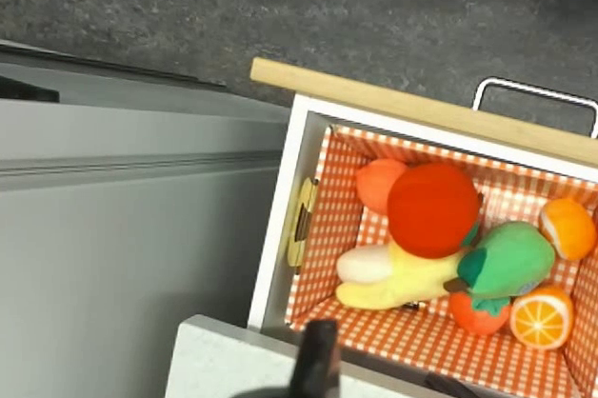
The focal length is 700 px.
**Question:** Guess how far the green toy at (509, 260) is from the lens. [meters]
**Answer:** roughly 0.59 m

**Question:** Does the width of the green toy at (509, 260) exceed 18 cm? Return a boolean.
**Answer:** false

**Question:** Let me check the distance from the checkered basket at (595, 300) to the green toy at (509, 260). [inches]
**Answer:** roughly 3 in

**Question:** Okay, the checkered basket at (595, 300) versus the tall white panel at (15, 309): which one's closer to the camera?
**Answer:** the tall white panel

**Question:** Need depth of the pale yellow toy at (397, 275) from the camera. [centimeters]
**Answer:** roughly 63 cm

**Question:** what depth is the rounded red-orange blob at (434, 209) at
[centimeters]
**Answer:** roughly 57 cm

